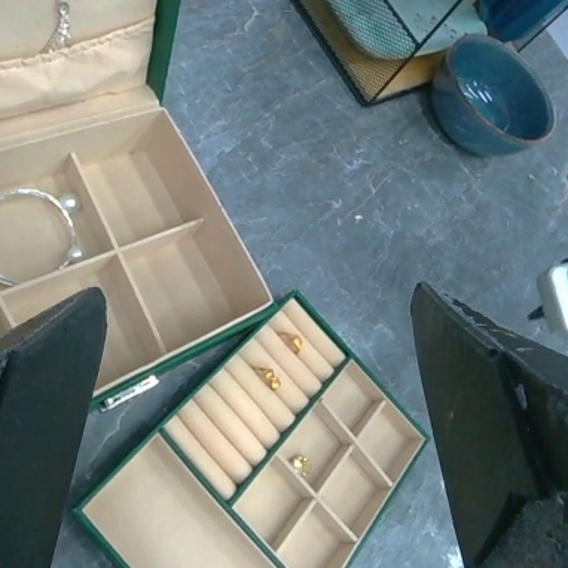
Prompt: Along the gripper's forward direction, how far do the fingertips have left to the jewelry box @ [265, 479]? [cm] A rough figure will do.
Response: 4

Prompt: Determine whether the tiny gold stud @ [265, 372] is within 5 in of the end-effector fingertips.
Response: no

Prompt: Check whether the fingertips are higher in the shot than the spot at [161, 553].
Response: yes

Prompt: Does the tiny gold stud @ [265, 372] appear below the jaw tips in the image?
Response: yes

